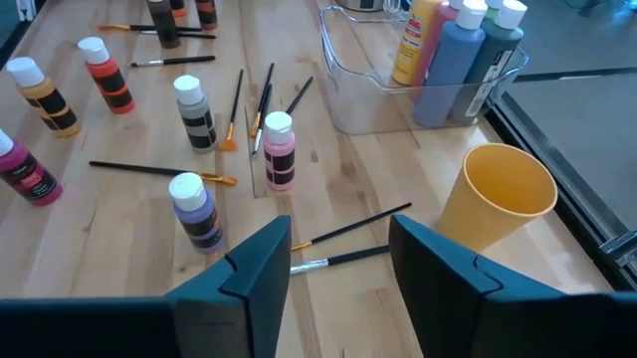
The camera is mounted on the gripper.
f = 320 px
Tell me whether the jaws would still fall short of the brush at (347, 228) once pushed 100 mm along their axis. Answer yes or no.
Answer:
yes
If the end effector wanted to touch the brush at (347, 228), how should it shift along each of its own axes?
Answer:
2.4 cm right / 12.5 cm down / 22.2 cm forward
